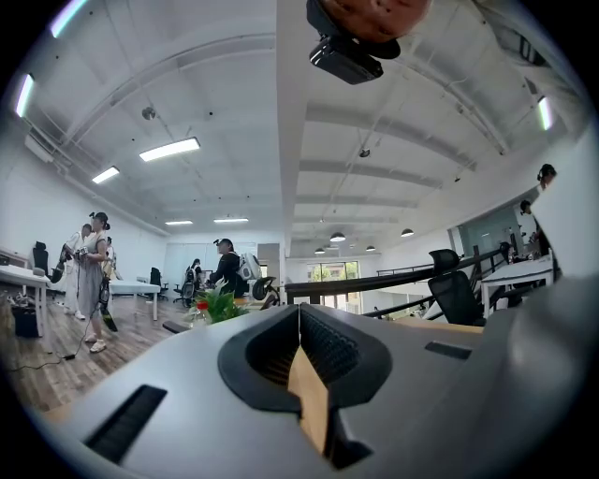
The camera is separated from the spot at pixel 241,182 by 4.00 m.
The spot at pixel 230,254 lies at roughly 1.95 m from the camera.
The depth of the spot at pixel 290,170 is 1.48 m.
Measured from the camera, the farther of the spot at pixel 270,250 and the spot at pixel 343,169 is the spot at pixel 270,250.
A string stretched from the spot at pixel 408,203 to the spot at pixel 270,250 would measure 6.43 m.
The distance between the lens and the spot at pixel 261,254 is 5.89 m.
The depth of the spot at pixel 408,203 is 5.27 m.
